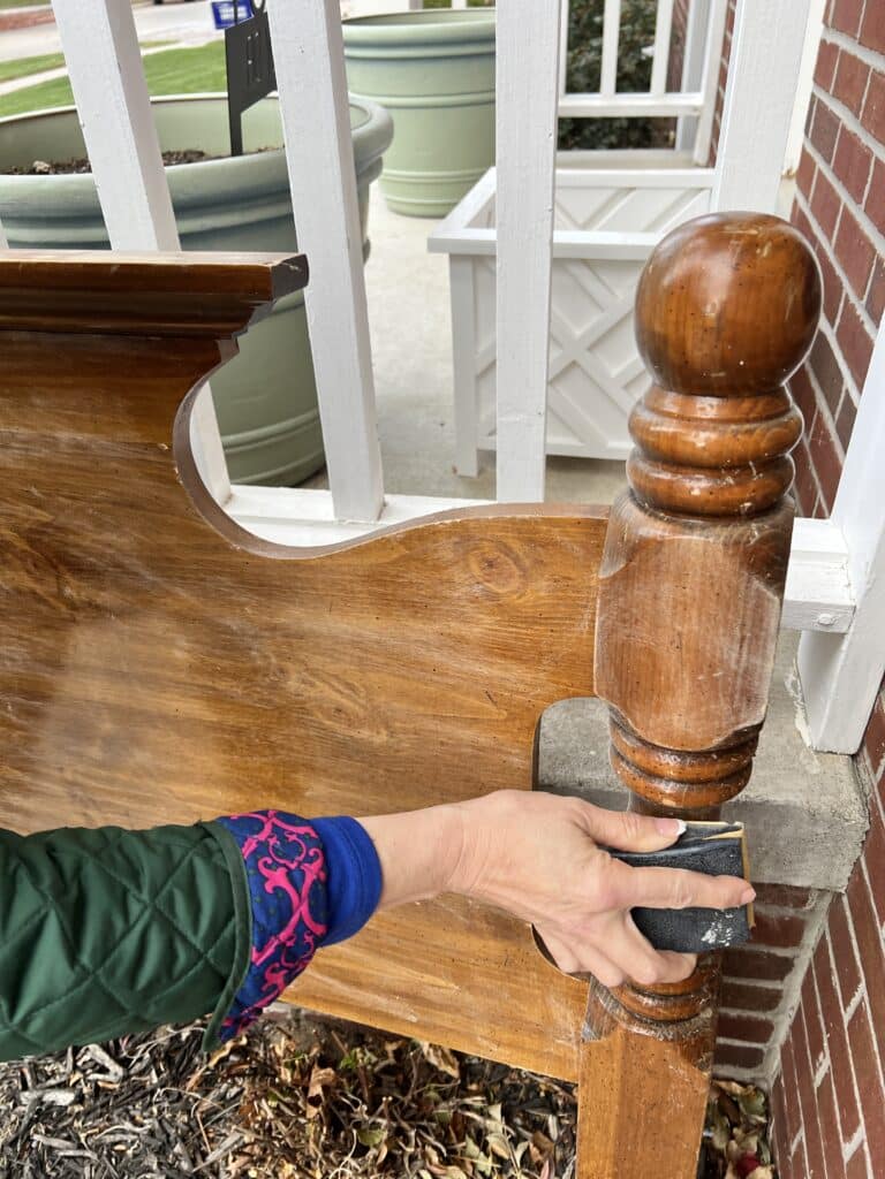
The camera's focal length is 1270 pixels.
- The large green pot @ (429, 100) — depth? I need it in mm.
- 2905 mm
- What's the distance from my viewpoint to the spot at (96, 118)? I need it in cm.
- 85.3 cm
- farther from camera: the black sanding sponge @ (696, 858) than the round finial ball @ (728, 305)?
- yep
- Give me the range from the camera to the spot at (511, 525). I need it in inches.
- 27.5 in
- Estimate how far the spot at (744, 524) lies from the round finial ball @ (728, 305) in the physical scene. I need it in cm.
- 10.7 cm
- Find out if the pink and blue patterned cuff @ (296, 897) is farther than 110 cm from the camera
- nope
